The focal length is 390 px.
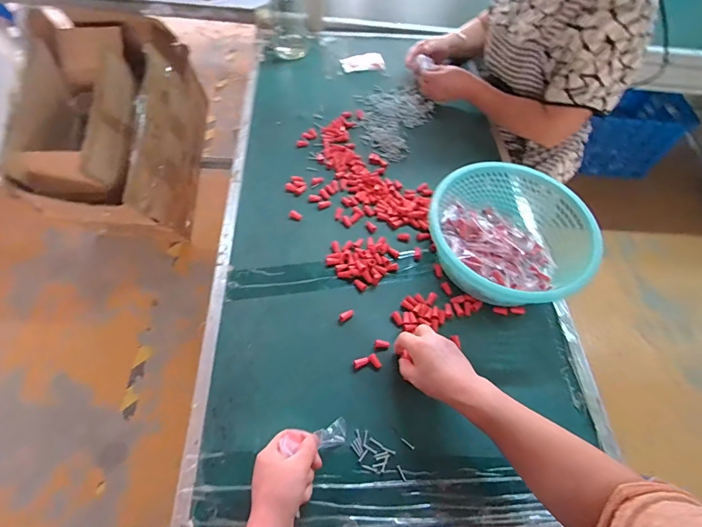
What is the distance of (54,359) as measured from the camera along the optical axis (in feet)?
4.528

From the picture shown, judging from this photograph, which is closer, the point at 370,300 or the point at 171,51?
the point at 370,300

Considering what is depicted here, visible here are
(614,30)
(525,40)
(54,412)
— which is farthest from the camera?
(54,412)

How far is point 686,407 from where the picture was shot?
1395 millimetres

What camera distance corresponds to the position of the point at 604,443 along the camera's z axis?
55.5 centimetres

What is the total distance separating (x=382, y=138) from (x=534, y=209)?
13.90 inches

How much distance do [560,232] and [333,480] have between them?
579 millimetres

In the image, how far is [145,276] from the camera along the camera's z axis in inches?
57.26

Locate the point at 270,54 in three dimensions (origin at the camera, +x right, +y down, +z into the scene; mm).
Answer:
(-212, -549, 1020)

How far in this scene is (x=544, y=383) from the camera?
61.4 cm

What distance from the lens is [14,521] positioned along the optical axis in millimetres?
1036

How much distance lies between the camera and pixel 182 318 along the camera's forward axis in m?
1.397

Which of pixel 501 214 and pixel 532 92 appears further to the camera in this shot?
pixel 532 92

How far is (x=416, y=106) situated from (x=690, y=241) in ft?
5.719

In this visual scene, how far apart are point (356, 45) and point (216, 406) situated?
975mm

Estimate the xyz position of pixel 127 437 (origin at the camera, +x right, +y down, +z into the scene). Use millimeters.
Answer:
(-686, 533, 1190)

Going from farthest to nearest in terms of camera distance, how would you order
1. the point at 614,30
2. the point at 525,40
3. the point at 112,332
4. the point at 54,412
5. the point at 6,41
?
the point at 112,332 > the point at 54,412 > the point at 6,41 > the point at 525,40 > the point at 614,30

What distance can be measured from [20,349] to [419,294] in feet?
4.810

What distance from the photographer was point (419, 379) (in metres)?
0.522

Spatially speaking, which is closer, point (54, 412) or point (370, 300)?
point (370, 300)

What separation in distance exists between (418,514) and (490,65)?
97.7 centimetres

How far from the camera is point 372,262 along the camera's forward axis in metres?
0.685

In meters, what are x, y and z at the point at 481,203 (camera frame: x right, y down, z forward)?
(0.255, -0.118, 0.758)
